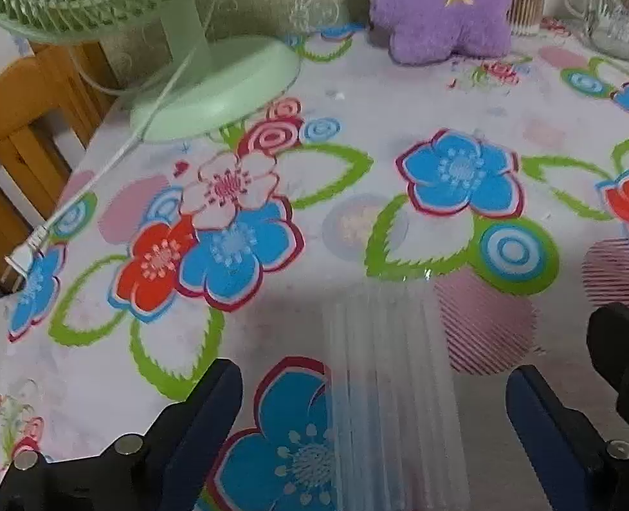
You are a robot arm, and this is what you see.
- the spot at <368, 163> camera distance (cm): 24.3
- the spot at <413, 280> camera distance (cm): 18.5
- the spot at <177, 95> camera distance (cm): 31.7
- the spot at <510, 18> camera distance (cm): 33.6
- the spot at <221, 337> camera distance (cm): 18.7
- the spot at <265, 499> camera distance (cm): 13.6
